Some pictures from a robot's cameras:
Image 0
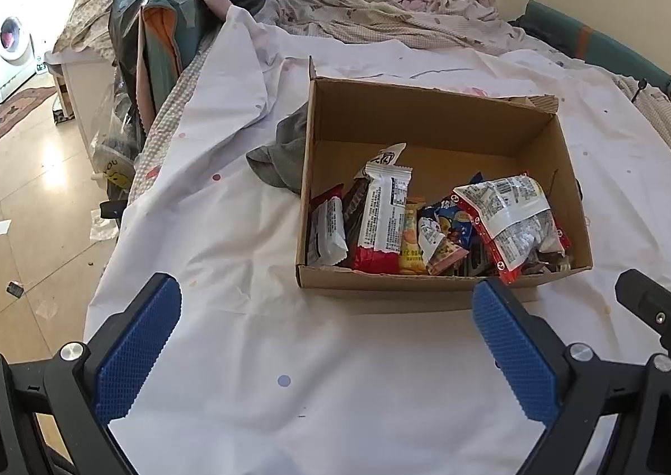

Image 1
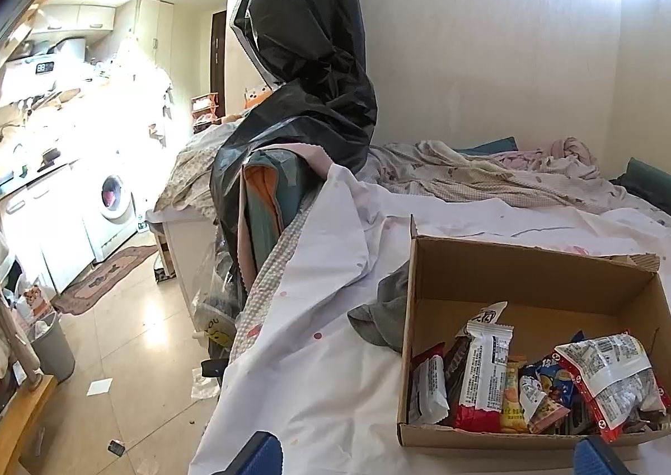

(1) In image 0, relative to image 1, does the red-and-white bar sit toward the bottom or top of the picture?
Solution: top
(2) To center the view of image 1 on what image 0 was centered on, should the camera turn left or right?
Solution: right
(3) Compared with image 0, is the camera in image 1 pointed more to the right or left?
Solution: left
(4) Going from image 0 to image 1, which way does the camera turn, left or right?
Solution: left
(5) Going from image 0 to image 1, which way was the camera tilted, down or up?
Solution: up
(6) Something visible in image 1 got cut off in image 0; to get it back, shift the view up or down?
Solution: up
